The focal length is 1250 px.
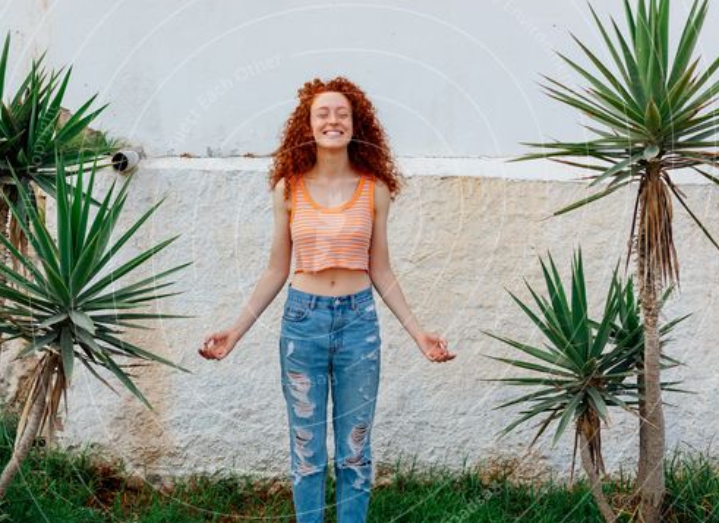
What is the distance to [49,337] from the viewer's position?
408 cm

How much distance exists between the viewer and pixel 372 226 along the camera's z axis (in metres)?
4.30

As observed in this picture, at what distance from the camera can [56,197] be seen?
413 centimetres

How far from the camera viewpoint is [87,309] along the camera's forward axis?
4.09 m

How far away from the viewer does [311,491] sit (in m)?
4.39

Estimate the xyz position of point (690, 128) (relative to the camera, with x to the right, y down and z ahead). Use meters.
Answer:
(1.10, -0.44, 4.21)

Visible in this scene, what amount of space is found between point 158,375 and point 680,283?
2417mm

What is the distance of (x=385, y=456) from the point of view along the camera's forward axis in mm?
5656

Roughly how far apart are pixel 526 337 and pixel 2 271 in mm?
2452

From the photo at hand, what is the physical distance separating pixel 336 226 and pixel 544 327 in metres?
0.83

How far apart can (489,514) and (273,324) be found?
133 cm

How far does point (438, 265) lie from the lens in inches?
224

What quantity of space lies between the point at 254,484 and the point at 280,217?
174 cm

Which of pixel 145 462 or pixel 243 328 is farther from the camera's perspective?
pixel 145 462

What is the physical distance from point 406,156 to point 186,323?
1.38m

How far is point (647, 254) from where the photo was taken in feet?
14.0

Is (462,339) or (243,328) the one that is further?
(462,339)

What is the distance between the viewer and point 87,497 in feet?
17.6

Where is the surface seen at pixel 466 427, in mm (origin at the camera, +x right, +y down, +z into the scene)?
(482, 747, 5671)

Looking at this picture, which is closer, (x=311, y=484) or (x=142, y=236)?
(x=311, y=484)

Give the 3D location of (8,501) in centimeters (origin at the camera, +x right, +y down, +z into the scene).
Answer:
(-128, 87, 452)
